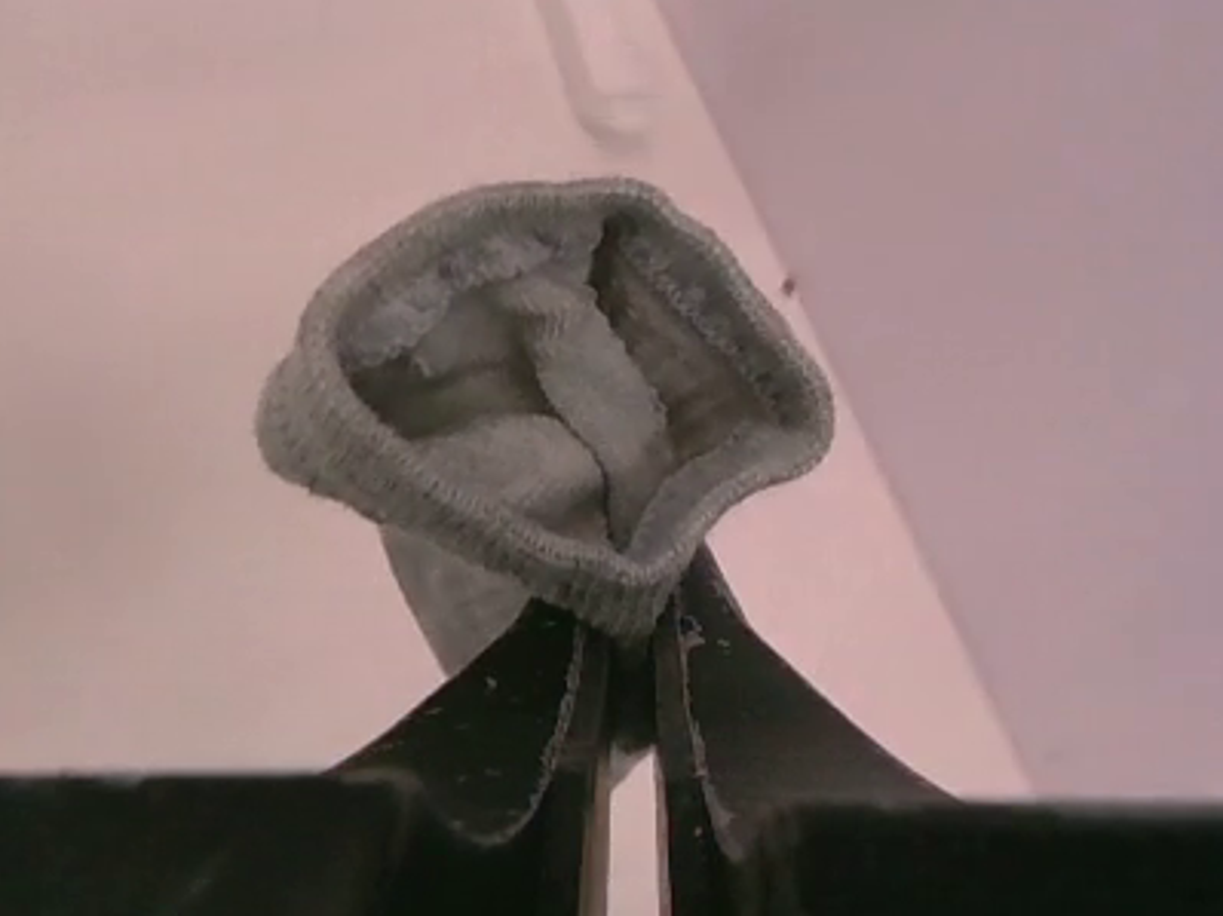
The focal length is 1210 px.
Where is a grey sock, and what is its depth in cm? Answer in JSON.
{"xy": [547, 405], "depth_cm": 12.8}
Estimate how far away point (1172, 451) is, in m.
0.533
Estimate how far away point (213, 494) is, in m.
0.426
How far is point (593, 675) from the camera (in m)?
0.101
